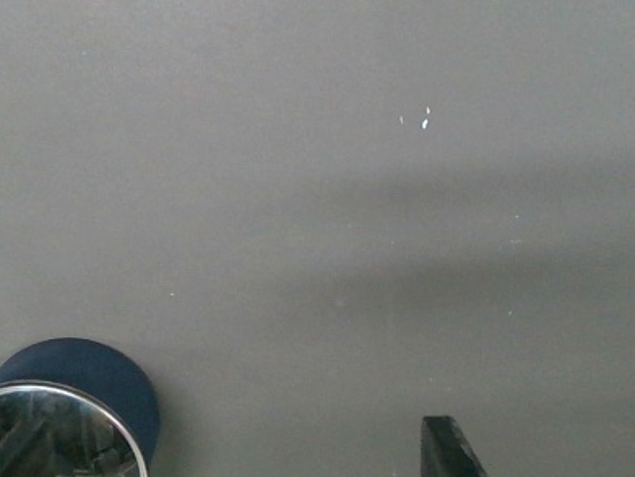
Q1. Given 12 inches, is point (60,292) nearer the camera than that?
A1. no

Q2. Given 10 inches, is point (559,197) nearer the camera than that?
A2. no

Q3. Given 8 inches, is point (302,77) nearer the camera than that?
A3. no

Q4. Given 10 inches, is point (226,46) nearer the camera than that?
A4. no

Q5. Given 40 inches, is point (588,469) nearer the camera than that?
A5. yes

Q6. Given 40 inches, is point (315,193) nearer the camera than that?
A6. yes

